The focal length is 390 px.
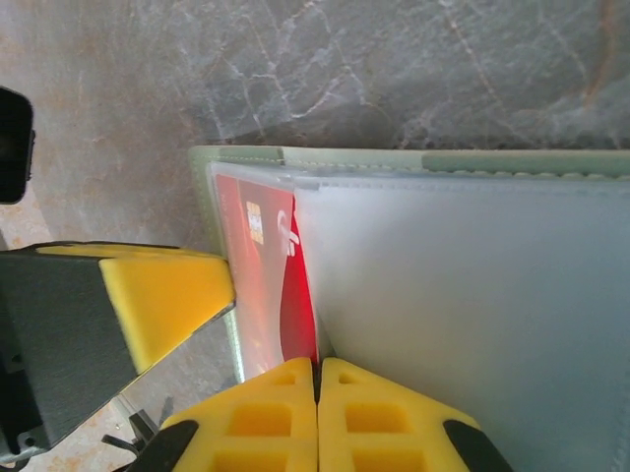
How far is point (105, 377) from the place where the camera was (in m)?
0.111

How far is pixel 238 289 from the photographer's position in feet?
0.456

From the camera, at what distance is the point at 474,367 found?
74 mm

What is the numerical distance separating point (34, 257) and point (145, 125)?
8.2 cm

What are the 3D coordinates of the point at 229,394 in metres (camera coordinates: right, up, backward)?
(-0.017, -0.031, -0.072)

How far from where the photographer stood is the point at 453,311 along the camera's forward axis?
0.074 meters

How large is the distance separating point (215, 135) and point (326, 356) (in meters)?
0.081

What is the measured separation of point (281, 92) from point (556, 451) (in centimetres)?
9.8

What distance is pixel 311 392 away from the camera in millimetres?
73

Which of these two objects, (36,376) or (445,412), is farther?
(36,376)

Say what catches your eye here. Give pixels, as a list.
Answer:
- red card (281, 285)
- frosted clear sleeve leaf (463, 295)

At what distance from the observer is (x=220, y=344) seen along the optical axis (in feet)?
0.622

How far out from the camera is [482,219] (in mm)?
66

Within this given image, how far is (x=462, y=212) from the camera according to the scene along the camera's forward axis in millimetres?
68

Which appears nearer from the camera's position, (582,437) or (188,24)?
(582,437)

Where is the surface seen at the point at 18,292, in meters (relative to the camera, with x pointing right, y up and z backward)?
(-0.086, -0.017, -0.109)

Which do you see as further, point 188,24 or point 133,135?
point 133,135

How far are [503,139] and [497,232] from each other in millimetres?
16
